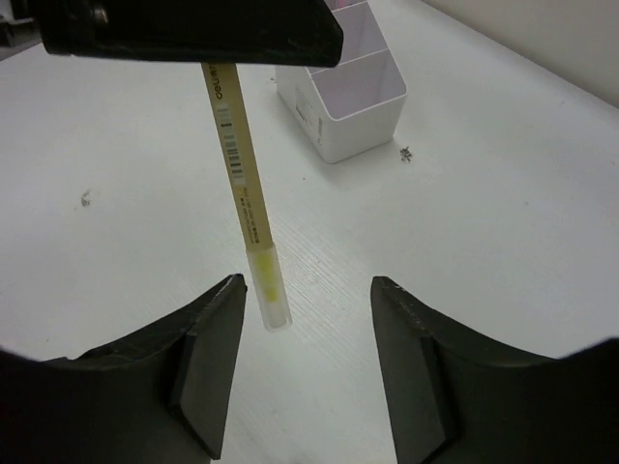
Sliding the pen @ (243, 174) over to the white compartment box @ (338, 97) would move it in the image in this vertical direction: up.
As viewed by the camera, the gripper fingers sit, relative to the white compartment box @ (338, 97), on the left.
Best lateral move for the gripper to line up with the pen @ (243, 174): left.
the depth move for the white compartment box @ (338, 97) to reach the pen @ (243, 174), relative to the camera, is closer
